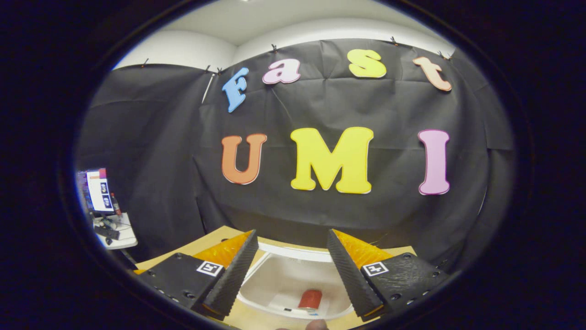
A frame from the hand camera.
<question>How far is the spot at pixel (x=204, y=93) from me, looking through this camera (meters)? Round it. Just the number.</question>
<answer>0.91</answer>
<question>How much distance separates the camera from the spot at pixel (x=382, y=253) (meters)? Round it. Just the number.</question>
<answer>0.08</answer>
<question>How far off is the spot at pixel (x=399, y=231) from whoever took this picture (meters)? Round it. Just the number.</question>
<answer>0.47</answer>
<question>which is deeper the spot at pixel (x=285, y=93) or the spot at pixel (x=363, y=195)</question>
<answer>spot at pixel (x=285, y=93)</answer>
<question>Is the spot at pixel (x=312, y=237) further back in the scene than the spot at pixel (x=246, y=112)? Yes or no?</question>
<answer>no</answer>
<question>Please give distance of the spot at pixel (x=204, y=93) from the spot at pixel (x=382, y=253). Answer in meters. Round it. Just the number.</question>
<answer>1.43</answer>
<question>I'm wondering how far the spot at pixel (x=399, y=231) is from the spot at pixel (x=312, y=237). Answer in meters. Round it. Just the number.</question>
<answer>0.42</answer>
